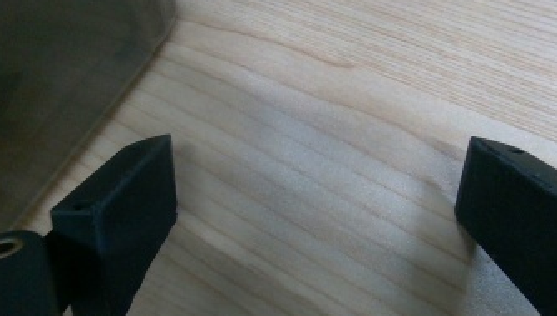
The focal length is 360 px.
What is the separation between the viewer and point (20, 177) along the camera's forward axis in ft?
0.322

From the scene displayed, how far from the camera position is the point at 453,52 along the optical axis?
0.413 feet

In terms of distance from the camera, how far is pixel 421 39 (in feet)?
0.422

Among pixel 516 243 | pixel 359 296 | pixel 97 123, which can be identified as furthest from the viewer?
pixel 97 123

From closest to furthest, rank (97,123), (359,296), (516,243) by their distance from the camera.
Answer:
(516,243) < (359,296) < (97,123)

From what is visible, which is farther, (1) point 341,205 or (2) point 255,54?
(2) point 255,54

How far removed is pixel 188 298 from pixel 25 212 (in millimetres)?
53

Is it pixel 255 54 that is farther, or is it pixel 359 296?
pixel 255 54

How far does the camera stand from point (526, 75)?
0.398ft

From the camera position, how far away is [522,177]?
0.228 feet

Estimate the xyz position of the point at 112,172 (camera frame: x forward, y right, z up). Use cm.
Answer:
(7.2, -3.3, -0.3)

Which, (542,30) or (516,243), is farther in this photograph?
(542,30)

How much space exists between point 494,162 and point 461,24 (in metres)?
0.078

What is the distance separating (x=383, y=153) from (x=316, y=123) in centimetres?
2.2

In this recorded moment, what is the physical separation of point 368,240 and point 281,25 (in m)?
0.082

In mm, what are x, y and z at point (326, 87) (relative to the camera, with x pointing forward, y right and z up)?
(120, 16, 24)

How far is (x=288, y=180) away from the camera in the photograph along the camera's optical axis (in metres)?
0.106

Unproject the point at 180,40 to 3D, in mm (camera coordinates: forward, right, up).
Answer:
(129, -36, 43)

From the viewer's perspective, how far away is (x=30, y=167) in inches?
3.91

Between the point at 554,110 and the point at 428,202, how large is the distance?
0.056 meters

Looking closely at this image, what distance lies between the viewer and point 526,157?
7.7cm

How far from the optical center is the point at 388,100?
11.7 centimetres
